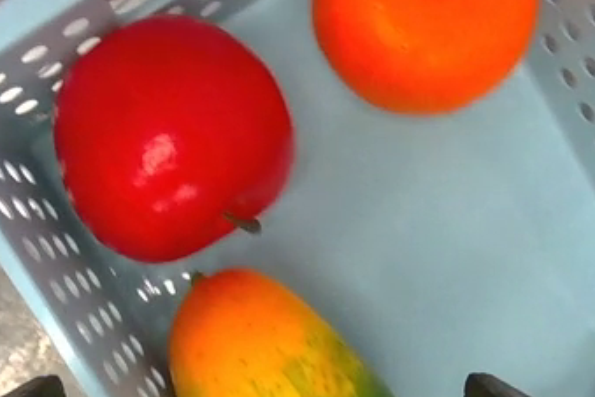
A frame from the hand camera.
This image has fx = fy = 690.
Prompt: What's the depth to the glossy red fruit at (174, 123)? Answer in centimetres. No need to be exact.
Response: 20

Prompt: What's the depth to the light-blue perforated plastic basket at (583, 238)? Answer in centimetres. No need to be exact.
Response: 28

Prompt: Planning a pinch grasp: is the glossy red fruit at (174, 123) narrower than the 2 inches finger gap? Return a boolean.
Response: False

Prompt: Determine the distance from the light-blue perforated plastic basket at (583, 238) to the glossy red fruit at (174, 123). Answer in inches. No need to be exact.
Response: 7

